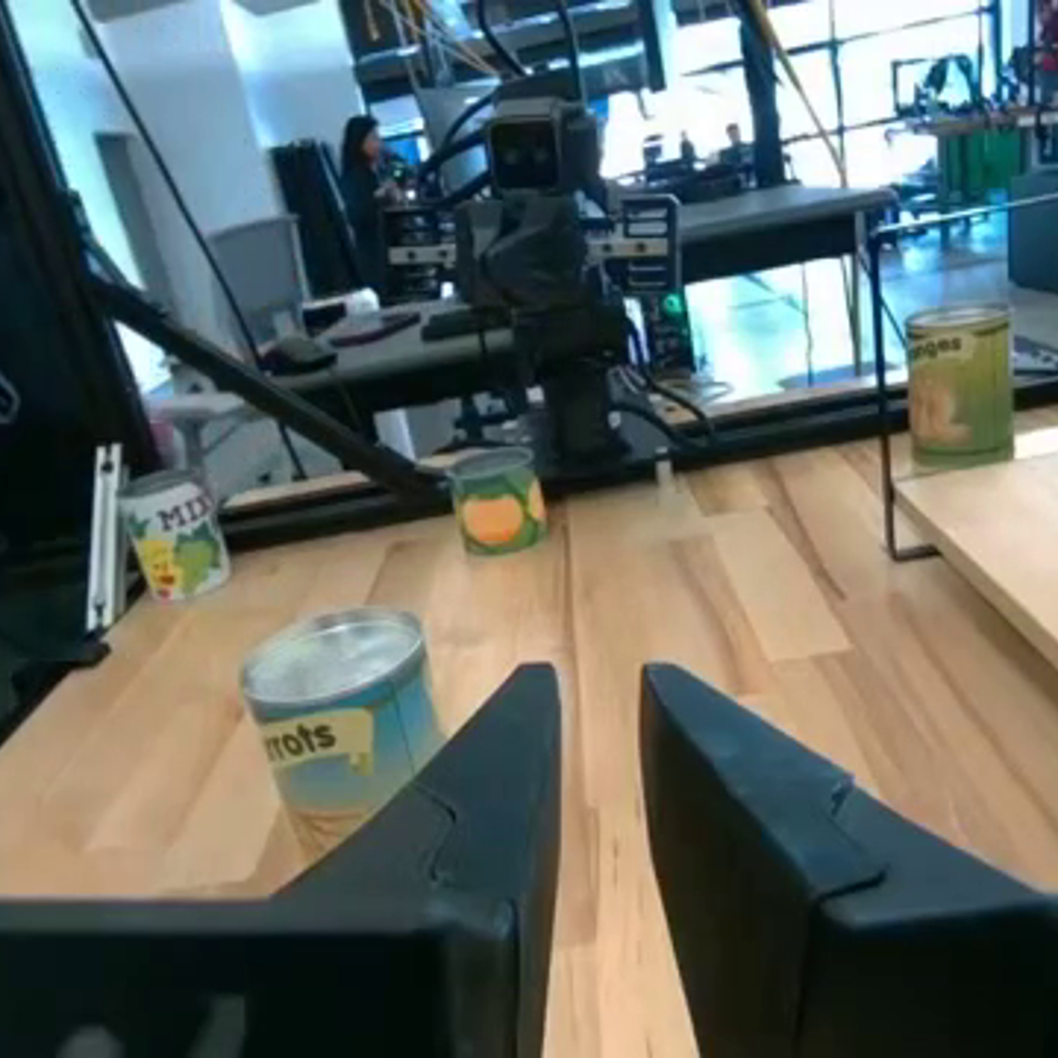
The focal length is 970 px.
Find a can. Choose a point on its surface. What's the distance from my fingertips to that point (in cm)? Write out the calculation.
Where the fingertips would meet: pixel (614, 699), depth ≈ 10.9 cm
Can: pixel (333, 677), depth ≈ 33.8 cm
Forward = object depth − fingertip depth = 33.8 − 10.9 = 22.9 cm
Right of the fingertips ≈ -7.6 cm
Down from the fingertips ≈ 3.1 cm
Total distance = √(forward² + right² + down²) = √(22.9² + (-7.6)² + 3.1²) = 24.3 cm
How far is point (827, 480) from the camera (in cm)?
67.7
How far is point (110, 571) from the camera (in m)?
0.719
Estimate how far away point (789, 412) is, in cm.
79.6
